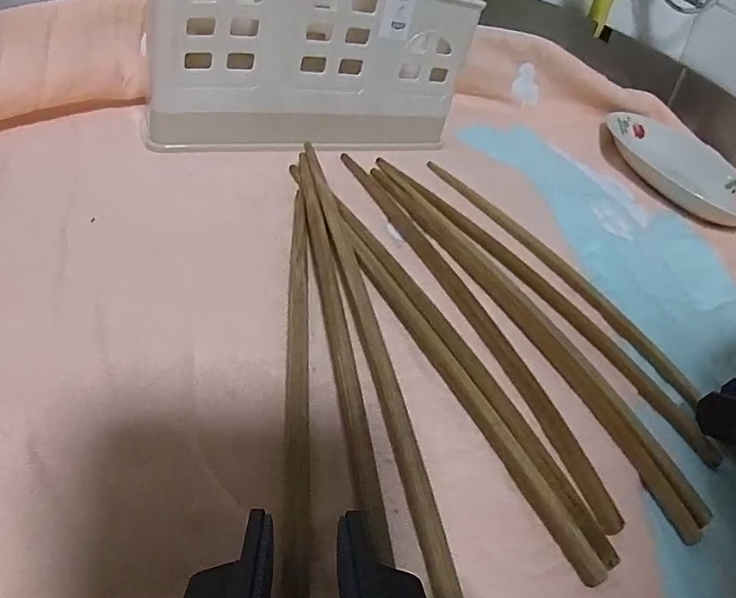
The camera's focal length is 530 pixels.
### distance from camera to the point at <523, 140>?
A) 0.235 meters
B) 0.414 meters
B) 0.414 meters

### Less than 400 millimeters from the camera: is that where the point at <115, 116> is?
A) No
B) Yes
B) Yes

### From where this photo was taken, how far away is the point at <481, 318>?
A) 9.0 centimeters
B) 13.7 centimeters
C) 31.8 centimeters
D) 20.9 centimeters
D) 20.9 centimeters

